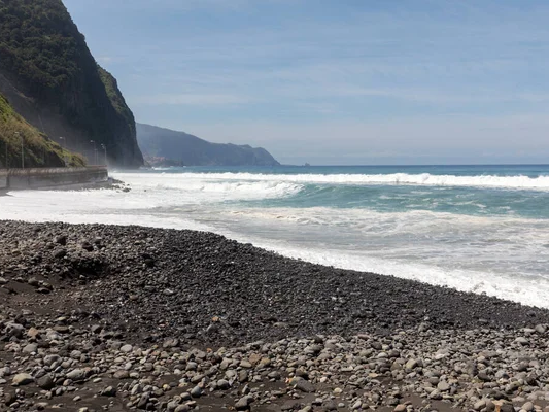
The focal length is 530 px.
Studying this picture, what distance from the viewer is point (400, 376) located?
5240mm

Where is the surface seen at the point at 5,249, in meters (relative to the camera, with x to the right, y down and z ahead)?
(-4.57, 0.74, 9.00)

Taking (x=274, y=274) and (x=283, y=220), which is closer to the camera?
(x=274, y=274)

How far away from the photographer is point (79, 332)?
6.14m

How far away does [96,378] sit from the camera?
502 cm

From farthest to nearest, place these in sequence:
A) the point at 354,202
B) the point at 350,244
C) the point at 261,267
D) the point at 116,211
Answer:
the point at 354,202, the point at 116,211, the point at 350,244, the point at 261,267

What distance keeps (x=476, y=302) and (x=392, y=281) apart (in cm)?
150

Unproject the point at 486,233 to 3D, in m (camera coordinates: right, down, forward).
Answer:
(6.82, 0.88, 16.94)

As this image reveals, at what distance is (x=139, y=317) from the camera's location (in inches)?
268

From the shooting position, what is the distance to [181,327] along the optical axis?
6619mm

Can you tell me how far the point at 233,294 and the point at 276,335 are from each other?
1.75m

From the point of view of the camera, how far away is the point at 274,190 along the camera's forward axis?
45563mm

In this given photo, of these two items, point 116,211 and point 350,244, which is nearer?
point 350,244

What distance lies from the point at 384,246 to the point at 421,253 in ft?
4.34

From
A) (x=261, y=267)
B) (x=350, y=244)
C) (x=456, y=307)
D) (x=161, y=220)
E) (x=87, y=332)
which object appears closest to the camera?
(x=87, y=332)

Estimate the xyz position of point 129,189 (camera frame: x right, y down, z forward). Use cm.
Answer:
(-1188, -139, 4322)

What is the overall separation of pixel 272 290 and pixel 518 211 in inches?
811

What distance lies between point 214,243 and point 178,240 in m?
0.72

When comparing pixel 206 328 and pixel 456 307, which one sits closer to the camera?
pixel 206 328

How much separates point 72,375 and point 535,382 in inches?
174

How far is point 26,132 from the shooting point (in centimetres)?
5306

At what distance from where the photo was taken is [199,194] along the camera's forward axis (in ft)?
135

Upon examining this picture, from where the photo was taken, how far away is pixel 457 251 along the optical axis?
44.1 ft
